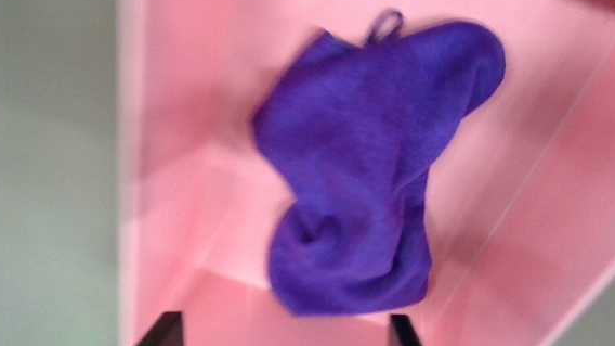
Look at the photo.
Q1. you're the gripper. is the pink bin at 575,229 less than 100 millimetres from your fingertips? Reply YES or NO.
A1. NO

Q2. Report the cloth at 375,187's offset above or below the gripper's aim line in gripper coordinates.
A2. In the gripper's frame, the vertical correction needed to align with the cloth at 375,187 is 41 millimetres up.

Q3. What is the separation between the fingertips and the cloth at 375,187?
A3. I'd put it at 122 millimetres.

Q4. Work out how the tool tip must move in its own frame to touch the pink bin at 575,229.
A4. Go 152 millimetres right, 23 millimetres up and 65 millimetres forward.

